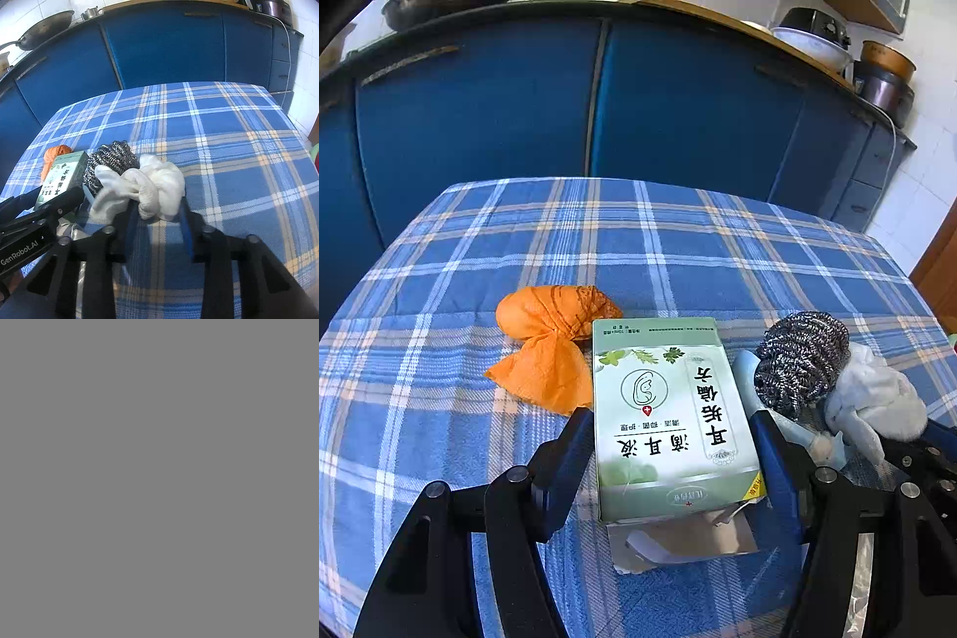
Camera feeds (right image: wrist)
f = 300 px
Prompt: Grasp planning: width of the green-and-white carton at 667,416?
Options: 1.1 inches | 8.2 inches | 2.2 inches | 4.2 inches
Response: 2.2 inches

Prompt: closest to cam between the plaid-covered worktop at 682,245 and the steel scouring ball at 803,363?
Options: the plaid-covered worktop | the steel scouring ball
Response: the steel scouring ball

Prompt: how far the crumpled orange wrapper at 549,344 from the plaid-covered worktop at 682,245
Options: 5.4 inches | 2.7 inches | 10.9 inches
Response: 5.4 inches

Prompt: Find the distance between the green-and-white carton at 667,416 and the camera.
Options: 4.2 inches | 2.0 inches
Response: 4.2 inches

Prompt: Between the steel scouring ball at 803,363 and the green-and-white carton at 667,416, how far is it?
Options: 11.7 inches | 1.2 inches | 2.5 inches | 5.4 inches
Response: 2.5 inches

